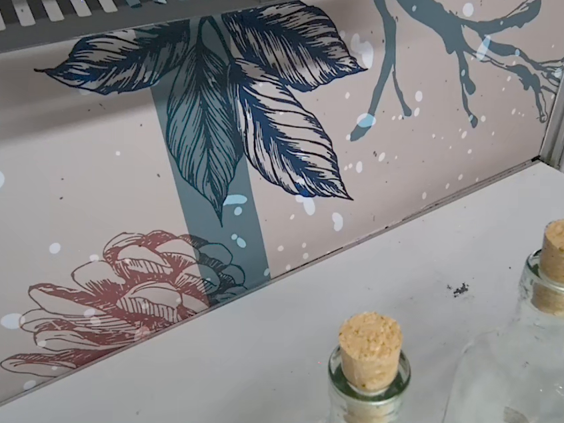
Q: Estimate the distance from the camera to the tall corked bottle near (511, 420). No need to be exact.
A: Maybe 9 in.
